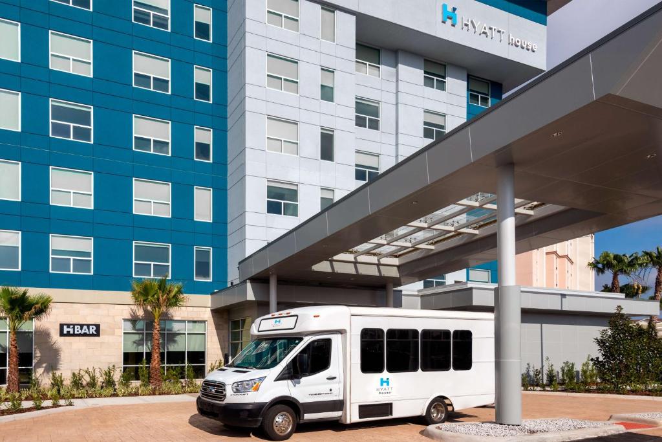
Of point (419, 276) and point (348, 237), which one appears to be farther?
point (419, 276)

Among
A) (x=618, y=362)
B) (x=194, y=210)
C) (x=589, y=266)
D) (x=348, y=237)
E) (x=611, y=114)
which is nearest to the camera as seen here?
(x=611, y=114)

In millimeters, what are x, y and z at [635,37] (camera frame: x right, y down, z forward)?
(4569, -2752, 9625)

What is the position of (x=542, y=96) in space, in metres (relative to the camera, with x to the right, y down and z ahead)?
(3.73, -2.19, 11.34)

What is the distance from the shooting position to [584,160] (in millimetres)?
13016

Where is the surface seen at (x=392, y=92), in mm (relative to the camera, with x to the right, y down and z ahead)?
(3277, -6900, 34438)

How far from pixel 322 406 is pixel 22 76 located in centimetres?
2023

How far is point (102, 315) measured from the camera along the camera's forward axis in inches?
1024

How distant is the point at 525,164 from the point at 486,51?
23926 mm

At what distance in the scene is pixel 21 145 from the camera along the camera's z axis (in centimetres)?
2572

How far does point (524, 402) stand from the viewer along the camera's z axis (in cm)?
2005

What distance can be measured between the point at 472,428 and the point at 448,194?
5329 mm

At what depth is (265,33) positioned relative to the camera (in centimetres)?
2933

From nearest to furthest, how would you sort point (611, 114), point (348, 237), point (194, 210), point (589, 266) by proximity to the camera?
point (611, 114), point (348, 237), point (194, 210), point (589, 266)

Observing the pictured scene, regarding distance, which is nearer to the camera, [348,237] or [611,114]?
[611,114]

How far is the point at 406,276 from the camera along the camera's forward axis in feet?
82.0

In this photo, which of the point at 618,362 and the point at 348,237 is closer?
the point at 348,237

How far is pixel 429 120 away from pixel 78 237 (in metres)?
19.2

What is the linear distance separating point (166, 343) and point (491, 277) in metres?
18.8

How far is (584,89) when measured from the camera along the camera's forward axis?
10.4m

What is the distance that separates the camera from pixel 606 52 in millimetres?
10102

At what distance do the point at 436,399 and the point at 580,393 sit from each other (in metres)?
11.1

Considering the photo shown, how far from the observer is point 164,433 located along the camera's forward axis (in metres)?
13.3
